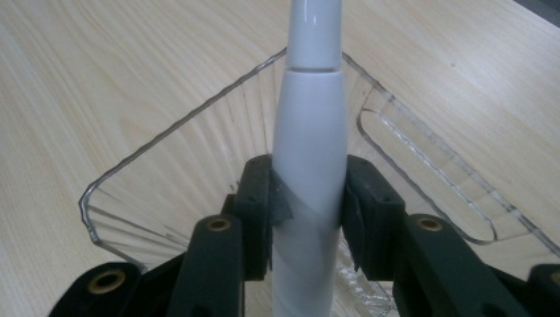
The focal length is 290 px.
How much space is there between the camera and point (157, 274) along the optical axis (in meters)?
0.06

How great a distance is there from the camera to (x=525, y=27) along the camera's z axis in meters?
0.27

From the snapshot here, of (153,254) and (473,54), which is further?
(473,54)

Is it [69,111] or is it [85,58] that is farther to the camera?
[85,58]

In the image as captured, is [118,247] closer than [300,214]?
No

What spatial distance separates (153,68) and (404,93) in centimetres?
20.6

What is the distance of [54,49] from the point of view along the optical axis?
24.0 cm

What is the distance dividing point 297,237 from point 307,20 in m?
0.06

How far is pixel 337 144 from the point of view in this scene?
85 mm

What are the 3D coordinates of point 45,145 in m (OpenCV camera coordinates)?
(-0.167, -0.009, 0.203)

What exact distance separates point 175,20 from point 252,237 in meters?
0.25

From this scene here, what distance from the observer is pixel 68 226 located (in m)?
0.18

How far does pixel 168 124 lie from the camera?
21.3 centimetres

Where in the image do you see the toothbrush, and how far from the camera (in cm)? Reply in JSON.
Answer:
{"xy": [308, 132], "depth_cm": 8.2}

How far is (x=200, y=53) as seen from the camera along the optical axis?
242 mm

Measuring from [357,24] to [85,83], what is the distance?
0.776 feet

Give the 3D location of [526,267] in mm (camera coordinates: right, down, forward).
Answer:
(156, 69, 180)

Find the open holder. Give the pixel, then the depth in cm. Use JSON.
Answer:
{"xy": [198, 144], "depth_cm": 20.8}

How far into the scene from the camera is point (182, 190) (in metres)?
0.19
